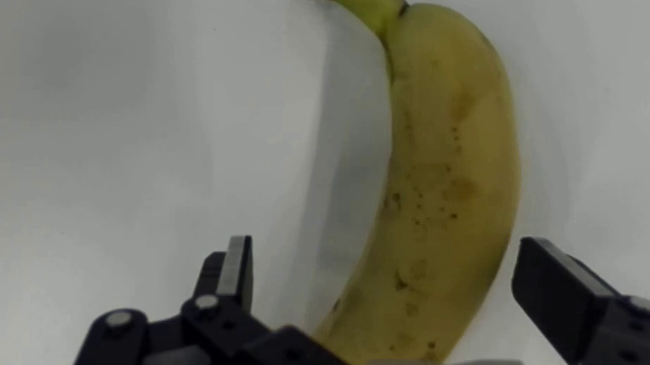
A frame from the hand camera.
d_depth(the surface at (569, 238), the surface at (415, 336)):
2.5 cm.
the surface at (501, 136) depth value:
13.4 cm.
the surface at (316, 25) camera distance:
16.3 cm.
